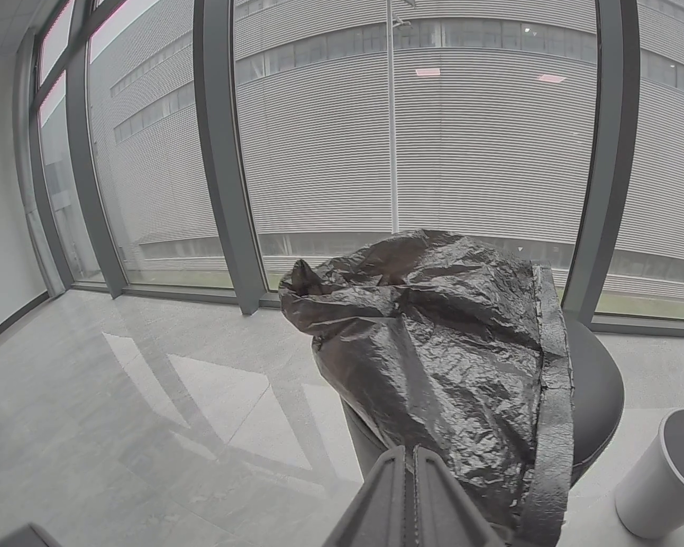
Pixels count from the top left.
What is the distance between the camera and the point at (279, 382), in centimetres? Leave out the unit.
85.9
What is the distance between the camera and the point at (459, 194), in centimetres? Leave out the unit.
96.0
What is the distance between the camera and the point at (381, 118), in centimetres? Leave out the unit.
95.5
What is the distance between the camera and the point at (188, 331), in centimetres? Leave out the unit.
123.5
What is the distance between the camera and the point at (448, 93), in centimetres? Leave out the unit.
82.9
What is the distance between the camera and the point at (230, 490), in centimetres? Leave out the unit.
53.5
